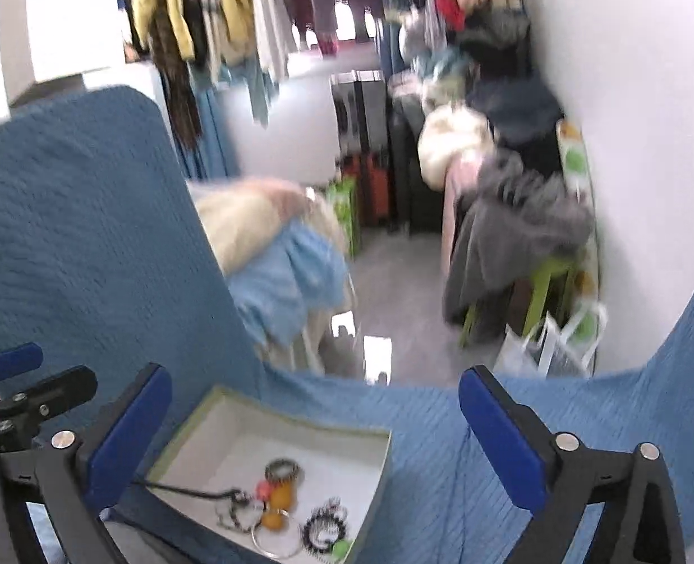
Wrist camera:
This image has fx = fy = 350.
Question: What's the extra depth of pixel (419, 125) beyond pixel (250, 468)? Roughly is fine.
Answer: Something like 40 in.

Question: Please compute the straight-line distance between pixel (28, 197) and pixel (250, 468). Roughly is fine.
Answer: Best guess: 17 in.

Question: quick q: pixel (203, 108) under 190 in from the cam? True or false?
Answer: true

Question: How much farther off is pixel (500, 231) than pixel (212, 315)? Roughly is fine.
Answer: It's 14 in deeper.

Question: the depth at pixel (368, 357)? Roughly is fine.
Answer: Roughly 45 in.

Question: Need depth of pixel (28, 197) from the camera. Roughly is fine.
Answer: Roughly 8 in from the viewpoint.

Question: Not the pixel distance, the real one: how far is pixel (500, 231) from pixel (368, 357)? Roughly is fine.
Answer: It's about 24 in.

